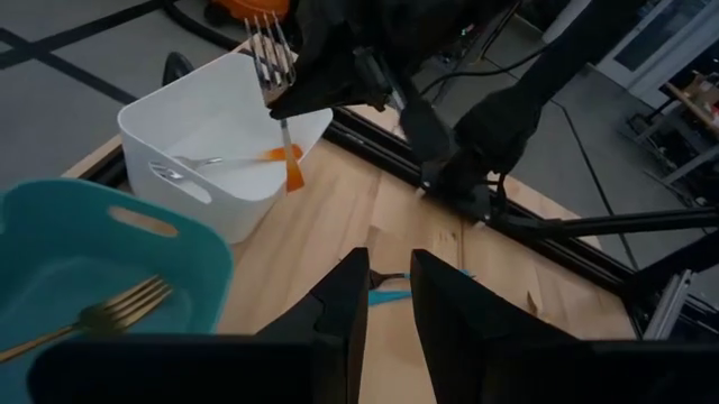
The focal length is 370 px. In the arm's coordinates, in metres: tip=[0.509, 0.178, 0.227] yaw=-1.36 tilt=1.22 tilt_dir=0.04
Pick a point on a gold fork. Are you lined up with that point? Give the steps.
Gold fork: at (107, 314)
Going straight down, the gripper lands: below the picture
Gap right in the picture ≈ -0.118 m
Gap up in the picture ≈ 0.070 m
Picture right, in the arm's axes = (cos(yaw), sin(yaw)) = (cos(-1.36), sin(-1.36)) = (0.209, -0.978)
Picture up, in the arm's axes = (-sin(yaw), cos(yaw)) = (0.978, 0.209)
Move = gap right × picture right + gap up × picture up = -0.118 × (0.209, -0.978) + 0.070 × (0.978, 0.209) = (0.044, 0.130) m
New position = tip + move = (0.509, 0.178) + (0.044, 0.130) = (0.553, 0.308) m
Length of the move = √(0.044² + 0.130²) = 0.137 m
Lined up (within 0.02 m)? 0.137 ≥ 0.02, so no
